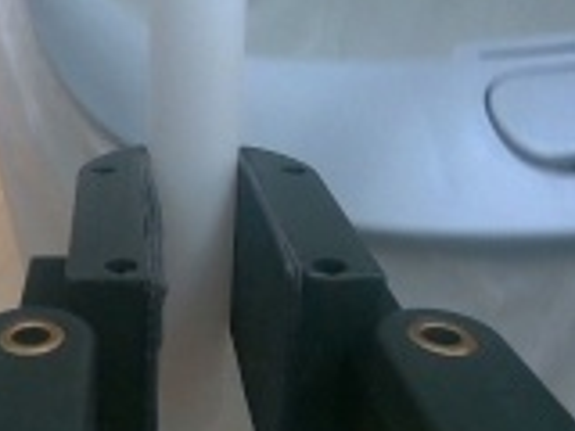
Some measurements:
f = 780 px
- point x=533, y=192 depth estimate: 13.5 cm
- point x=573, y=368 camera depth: 16.3 cm
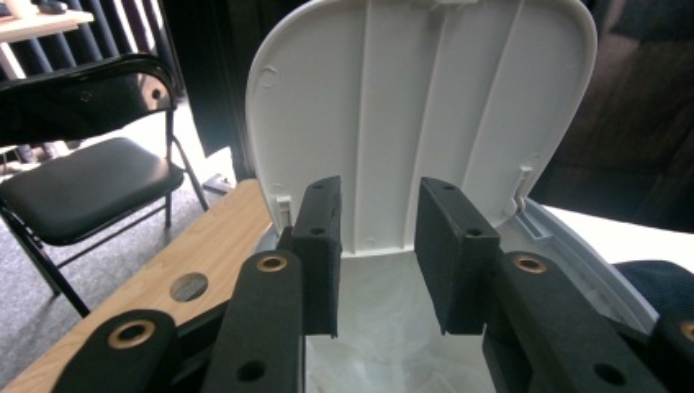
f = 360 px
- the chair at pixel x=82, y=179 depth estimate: 93.5 cm
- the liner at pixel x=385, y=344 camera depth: 31.9 cm
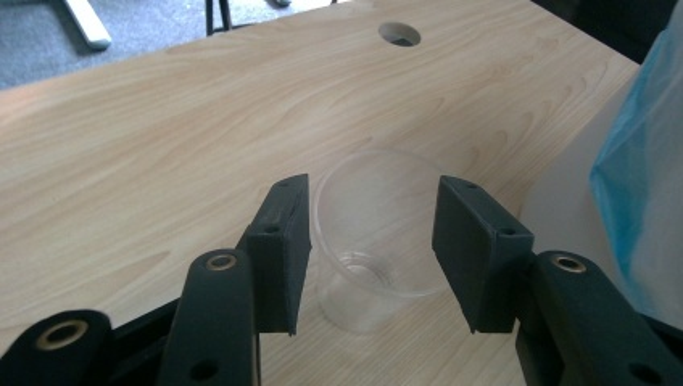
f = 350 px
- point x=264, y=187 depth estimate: 25.2 cm
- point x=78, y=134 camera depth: 25.6 cm
